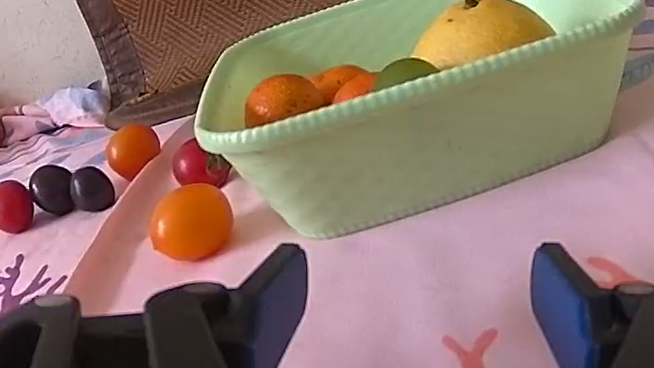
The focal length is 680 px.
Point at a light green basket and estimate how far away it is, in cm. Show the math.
Position in the image: (383, 156)
Edges: (225, 156), (632, 29)
Apparent span = sqrt((632 - 225)**2 + (156 - 29)**2) = 426 px
True span ~ 14.4 cm
Depth = focal length * true span / apparent span = 680 * 14.4 / 426 = 23.0 cm
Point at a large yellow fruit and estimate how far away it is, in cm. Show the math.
Position in the image: (479, 24)
Edges: (415, 46), (531, 9)
Apparent span = sqrt((531 - 415)**2 + (46 - 9)**2) = 122 px
True span ~ 4.6 cm
Depth = focal length * true span / apparent span = 680 * 4.6 / 122 = 25.6 cm
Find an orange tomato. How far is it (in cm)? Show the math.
Position in the image: (192, 222)
Edges: (191, 184), (191, 260)
Apparent span = 260 - 184 = 76 px
True span ~ 3.0 cm
Depth = focal length * true span / apparent span = 680 * 3.0 / 76 = 26.8 cm
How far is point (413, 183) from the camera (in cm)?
23.7
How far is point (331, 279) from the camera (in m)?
0.22
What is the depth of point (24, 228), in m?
0.33
